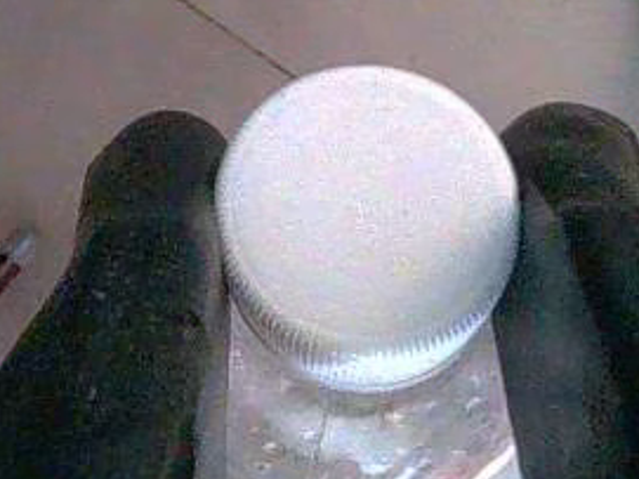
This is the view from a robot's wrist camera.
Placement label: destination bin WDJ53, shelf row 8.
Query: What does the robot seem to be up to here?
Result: Gripping a container by its lid
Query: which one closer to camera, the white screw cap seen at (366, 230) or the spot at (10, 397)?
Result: the spot at (10, 397)
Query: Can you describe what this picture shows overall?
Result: A pale round lid with a ridged edge fills the middle of the view, on top of what looks like a clear container. Dark, rounded shapes, probably gripper fingers, sit on its left and right. Behind them is a plain, light greyish-beige surface with a thin dark line across it.
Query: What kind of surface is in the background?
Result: It is a plain, light greyish-beige surface, possibly a tiled floor, with a thin dark line running across it.
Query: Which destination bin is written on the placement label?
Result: Bin WDJ53
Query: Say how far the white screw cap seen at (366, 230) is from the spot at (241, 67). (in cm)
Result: about 60.7 centimeters
